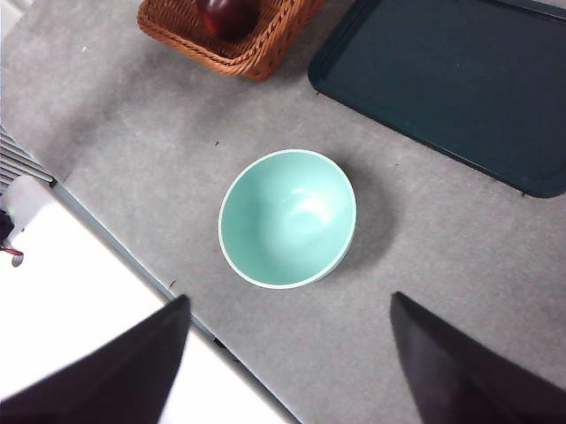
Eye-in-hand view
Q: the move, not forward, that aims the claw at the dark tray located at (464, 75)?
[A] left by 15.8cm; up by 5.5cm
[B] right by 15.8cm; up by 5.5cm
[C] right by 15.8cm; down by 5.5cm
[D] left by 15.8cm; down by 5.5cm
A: B
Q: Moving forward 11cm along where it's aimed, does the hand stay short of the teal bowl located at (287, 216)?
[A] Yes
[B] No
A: A
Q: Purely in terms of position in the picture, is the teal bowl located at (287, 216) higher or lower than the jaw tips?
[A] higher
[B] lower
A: A
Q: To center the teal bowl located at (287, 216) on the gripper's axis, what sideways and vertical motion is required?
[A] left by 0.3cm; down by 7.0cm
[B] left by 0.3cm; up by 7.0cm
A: A
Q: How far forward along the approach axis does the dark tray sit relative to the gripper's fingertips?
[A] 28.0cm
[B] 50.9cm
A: A
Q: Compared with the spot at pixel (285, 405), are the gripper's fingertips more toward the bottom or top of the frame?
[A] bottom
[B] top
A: B
